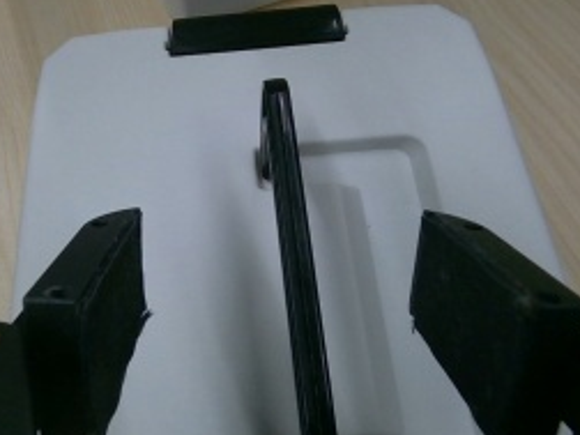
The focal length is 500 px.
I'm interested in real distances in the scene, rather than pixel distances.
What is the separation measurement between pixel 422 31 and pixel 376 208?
76 mm

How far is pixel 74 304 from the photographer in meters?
0.066

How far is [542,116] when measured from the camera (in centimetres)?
22.3

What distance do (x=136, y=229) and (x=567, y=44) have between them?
0.225 meters

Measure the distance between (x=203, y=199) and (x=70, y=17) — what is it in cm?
13.2

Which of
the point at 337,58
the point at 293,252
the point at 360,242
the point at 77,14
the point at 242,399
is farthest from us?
the point at 77,14

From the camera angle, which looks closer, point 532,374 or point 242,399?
point 532,374

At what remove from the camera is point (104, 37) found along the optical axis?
0.190m

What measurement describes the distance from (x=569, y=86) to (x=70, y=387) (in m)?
0.235

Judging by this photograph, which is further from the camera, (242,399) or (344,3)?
(344,3)

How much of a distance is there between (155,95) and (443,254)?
0.420ft

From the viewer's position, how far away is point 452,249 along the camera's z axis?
9.0cm

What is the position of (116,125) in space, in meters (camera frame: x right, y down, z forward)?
(-0.064, -0.034, 0.176)

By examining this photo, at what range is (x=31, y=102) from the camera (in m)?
0.209

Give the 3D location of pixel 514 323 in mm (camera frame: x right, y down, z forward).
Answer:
(31, 15, 74)

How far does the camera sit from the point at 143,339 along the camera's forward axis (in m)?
0.150

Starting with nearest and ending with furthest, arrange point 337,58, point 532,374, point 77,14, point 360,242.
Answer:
point 532,374 < point 360,242 < point 337,58 < point 77,14

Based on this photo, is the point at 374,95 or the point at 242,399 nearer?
the point at 242,399

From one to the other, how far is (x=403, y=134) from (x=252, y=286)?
7.6 cm

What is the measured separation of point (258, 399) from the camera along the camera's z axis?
146mm

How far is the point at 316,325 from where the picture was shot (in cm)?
9.5

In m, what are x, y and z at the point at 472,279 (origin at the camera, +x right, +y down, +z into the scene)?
(0.029, 0.010, 0.085)

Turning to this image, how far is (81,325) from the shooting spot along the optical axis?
6.6 centimetres
